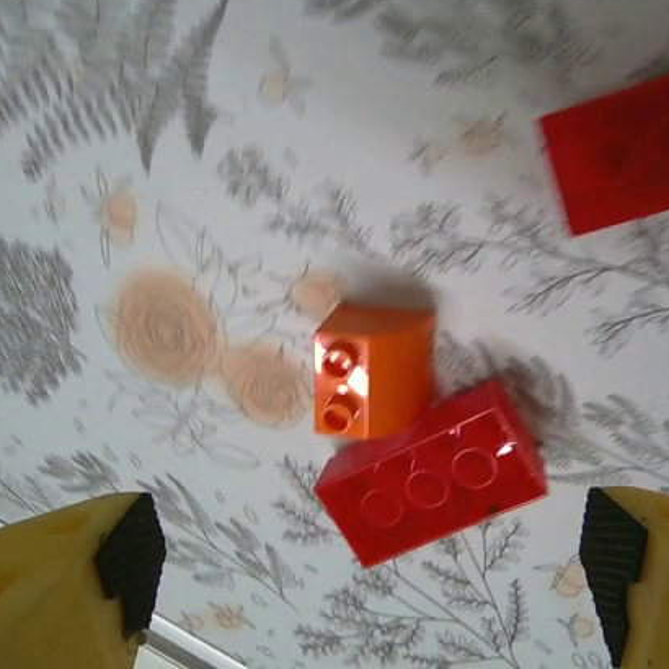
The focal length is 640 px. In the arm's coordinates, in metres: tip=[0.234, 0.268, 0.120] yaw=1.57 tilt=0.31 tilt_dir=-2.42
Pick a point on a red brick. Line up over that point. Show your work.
Red brick: at (434, 472)
Going straight down, the gripper lands at: (438, 321)
Offset right in the picture ≈ 0.001 m
Offset up in the picture ≈ -0.041 m
Picture right, in the arm's axes = (cos(yaw), sin(yaw)) = (cos(1.57), sin(1.57)) = (0.001, 1.000)
Picture up, in the arm's axes = (-sin(yaw), cos(yaw)) = (-1.000, 0.001)
Move = offset right · picture right + offset up · picture up = 0.001 · (0.001, 1.000) + (-0.041) · (-1.000, 0.001) = (0.041, 0.001) m
Goal = tip + move = (0.234, 0.268) + (0.041, 0.001) = (0.275, 0.269) m
Distance to move = √(0.041² + 0.001²) = 0.041 m
Already lined up (within 0.02 m)? 0.041 ≥ 0.02, so no
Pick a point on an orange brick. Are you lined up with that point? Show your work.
Orange brick: at (369, 364)
Going straight down, the gripper lands at: (438, 321)
Offset right in the picture ≈ -0.017 m
Offset up in the picture ≈ -0.005 m
Picture right, in the arm's axes = (cos(yaw), sin(yaw)) = (cos(1.57), sin(1.57)) = (0.001, 1.000)
Picture up, in the arm's axes = (-sin(yaw), cos(yaw)) = (-1.000, 0.001)
Move = offset right · picture right + offset up · picture up = -0.017 · (0.001, 1.000) + (-0.005) · (-1.000, 0.001) = (0.005, -0.017) m
Goal = tip + move = (0.234, 0.268) + (0.005, -0.017) = (0.239, 0.251) m
Distance to move = √(0.005² + (-0.017)²) = 0.018 m
Lined up (within 0.02 m)? 0.018 < 0.02, so yes
